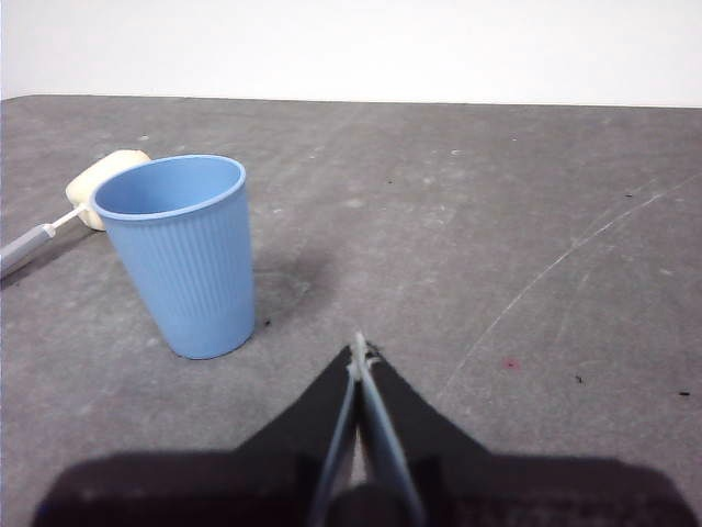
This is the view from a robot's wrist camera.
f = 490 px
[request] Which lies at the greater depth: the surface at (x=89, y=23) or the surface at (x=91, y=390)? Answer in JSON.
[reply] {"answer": "surface at (x=89, y=23)"}
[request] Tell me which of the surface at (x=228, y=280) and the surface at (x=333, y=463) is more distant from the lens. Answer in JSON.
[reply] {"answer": "surface at (x=228, y=280)"}
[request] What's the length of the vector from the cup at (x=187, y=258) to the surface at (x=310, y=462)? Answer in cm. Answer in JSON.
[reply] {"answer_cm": 21.5}
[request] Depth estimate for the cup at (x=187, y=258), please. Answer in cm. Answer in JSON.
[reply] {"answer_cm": 26.3}
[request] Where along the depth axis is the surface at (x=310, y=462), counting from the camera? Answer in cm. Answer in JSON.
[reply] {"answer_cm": 6.7}
